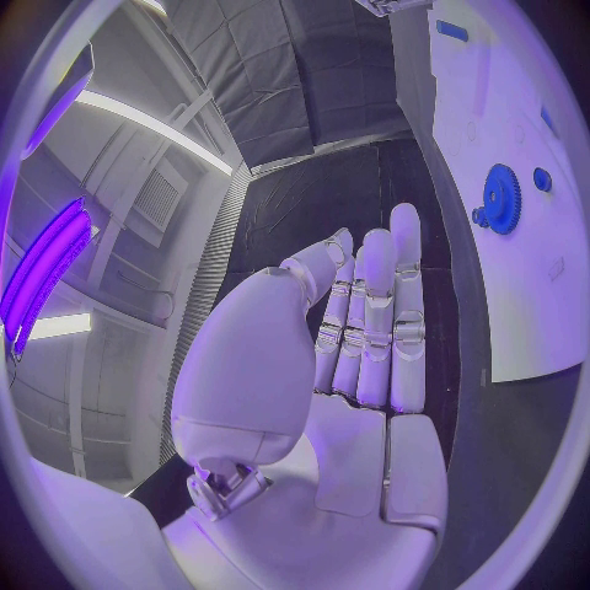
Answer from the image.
[request] Is the distance from the camera to the spot at [189, 145] smaller than the distance from the camera to the spot at [343, 189]? (Y/N)
[reply] N
[request] Give me the range from the camera to the spot at [427, 259]. Reply in plain English.
[reply] Somewhere near 62.2 centimeters.
[request] Could you estimate how far the spot at [149, 291] is from the camera? Reply in plain English.
[reply] 123.0 centimeters.
[request] Checking: how far is the spot at [325, 170] from my camera right now? Reply in plain English.
[reply] Approximately 100.3 centimeters.
[request] Determine the distance from the spot at [427, 259] to the spot at [343, 189]. Reply in plain English.
[reply] Best guess: 56.2 centimeters.
[request] need distance the spot at [224, 134] to the spot at [325, 170]
Reply in plain English.
[reply] My estimate is 204.8 centimeters.
[request] Distance of the spot at [164, 331] from the lens? Reply in plain English.
[reply] The spot at [164, 331] sits about 125.4 centimeters away.
[request] What distance separates the spot at [224, 134] from the camera? Reply in plain English.
[reply] The spot at [224, 134] sits about 192.9 centimeters away.
